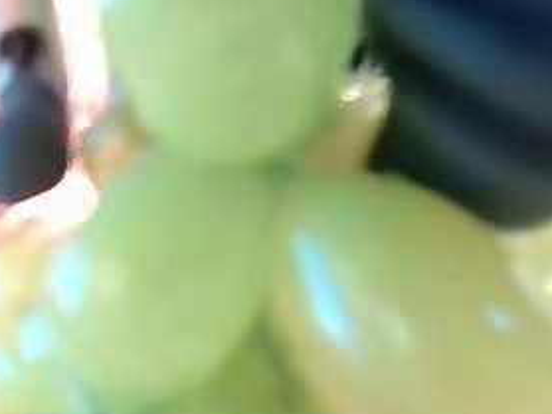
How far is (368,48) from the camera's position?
6.8 centimetres

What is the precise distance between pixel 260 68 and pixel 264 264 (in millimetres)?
20

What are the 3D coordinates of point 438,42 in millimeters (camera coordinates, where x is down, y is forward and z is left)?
(-15, 60, -15)

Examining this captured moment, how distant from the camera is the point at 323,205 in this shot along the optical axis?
6.3 cm

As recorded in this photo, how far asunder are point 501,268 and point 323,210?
0.019m

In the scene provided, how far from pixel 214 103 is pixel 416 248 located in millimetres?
24

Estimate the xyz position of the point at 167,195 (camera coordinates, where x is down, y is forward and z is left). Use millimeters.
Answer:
(-1, 63, 11)

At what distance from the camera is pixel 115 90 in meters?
0.068

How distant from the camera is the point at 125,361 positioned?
6.2cm

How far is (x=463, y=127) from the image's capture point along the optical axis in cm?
6.4

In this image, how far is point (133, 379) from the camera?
2.49 inches

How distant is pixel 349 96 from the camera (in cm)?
7.2

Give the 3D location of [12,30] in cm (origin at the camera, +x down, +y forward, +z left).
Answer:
(-3.2, 10.6, 4.7)

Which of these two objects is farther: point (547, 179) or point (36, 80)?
point (36, 80)

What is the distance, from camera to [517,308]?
0.063 m

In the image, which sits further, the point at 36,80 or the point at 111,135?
the point at 36,80

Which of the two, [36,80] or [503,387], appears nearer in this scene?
[503,387]

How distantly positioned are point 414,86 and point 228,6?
21 mm

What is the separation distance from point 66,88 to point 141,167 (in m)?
0.053

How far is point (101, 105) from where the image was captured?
73mm
